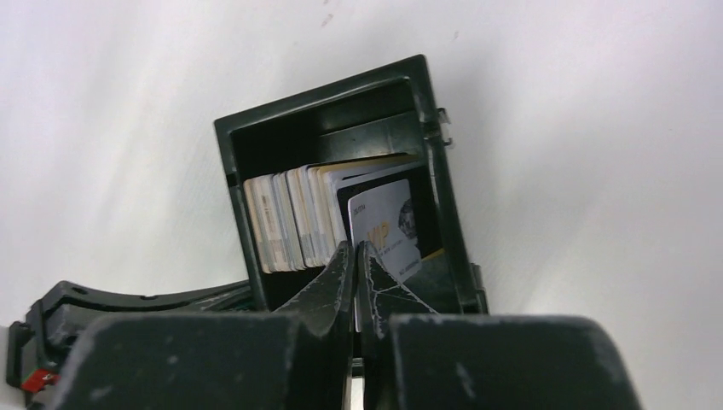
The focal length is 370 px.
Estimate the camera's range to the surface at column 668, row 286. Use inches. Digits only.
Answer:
8.5
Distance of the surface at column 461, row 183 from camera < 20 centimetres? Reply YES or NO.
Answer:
NO
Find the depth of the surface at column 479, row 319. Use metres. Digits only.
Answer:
0.034
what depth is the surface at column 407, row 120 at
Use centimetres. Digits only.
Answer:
23.5
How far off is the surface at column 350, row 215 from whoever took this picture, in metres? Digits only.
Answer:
0.169
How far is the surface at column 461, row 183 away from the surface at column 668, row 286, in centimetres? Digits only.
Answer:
13.5
